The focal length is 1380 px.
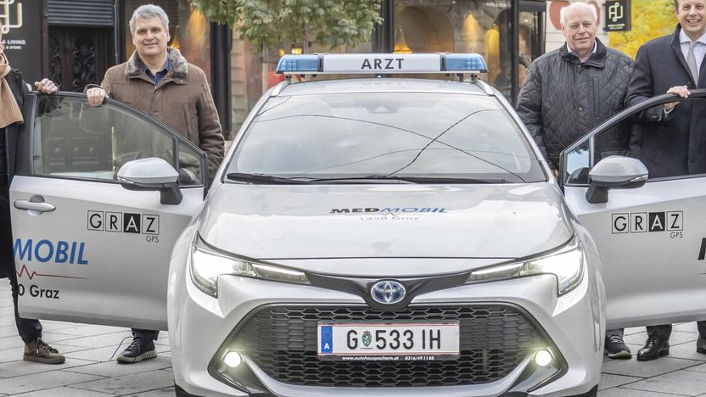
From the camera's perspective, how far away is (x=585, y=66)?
7984mm

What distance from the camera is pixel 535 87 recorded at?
813 centimetres

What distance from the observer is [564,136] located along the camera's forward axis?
799cm

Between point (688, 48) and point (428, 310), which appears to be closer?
point (428, 310)

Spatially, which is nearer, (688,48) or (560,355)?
(560,355)

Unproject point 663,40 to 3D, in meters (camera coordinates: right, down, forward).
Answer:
(1.77, -0.90, 7.81)

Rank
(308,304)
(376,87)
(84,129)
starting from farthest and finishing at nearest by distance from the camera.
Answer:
(84,129) > (376,87) > (308,304)

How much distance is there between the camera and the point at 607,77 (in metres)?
7.95

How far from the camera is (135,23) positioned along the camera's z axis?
7.94m

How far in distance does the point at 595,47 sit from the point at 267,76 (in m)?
16.8

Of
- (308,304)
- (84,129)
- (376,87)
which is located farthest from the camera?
(84,129)

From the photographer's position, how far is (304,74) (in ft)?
23.6

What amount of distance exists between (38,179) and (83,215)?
40 centimetres

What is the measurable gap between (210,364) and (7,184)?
7.88 ft

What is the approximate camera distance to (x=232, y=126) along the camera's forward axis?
79.3 feet

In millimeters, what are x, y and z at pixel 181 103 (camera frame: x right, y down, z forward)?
(-991, -551, 7939)

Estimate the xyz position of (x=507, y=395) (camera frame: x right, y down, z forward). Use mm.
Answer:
(602, 766, 5364)

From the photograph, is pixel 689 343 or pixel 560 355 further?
pixel 689 343

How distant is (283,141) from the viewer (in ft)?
21.2

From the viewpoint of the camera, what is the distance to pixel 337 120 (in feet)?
21.6

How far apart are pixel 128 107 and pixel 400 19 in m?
19.6

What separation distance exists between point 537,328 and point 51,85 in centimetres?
328

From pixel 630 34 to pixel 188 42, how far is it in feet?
56.9
